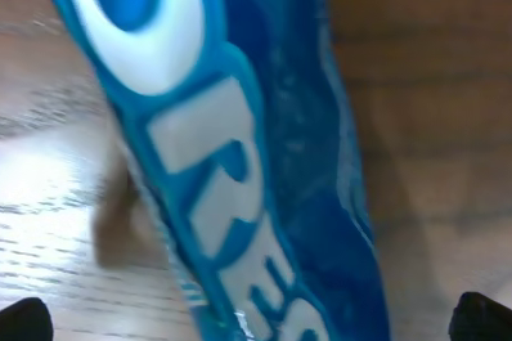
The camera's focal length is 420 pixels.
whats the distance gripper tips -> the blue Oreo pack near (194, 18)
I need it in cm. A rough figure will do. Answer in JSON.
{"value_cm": 7}
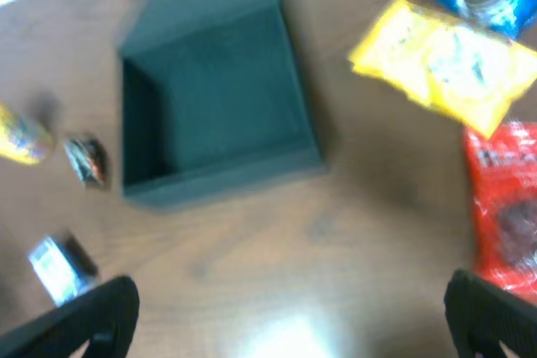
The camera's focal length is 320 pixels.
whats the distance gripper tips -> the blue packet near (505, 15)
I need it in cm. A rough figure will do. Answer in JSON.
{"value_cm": 39}
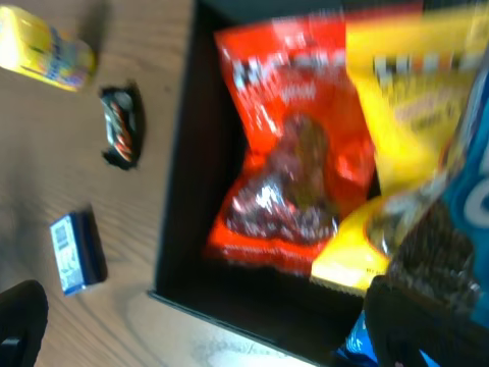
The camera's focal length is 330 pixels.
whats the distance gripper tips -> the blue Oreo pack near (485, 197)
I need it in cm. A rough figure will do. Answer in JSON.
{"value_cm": 10}
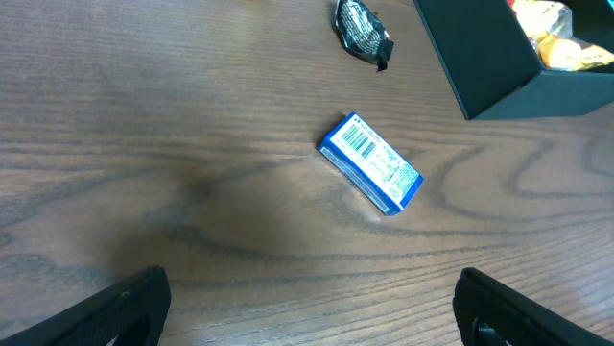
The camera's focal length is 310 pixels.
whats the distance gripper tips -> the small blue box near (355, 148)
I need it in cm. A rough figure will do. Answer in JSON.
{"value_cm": 15}
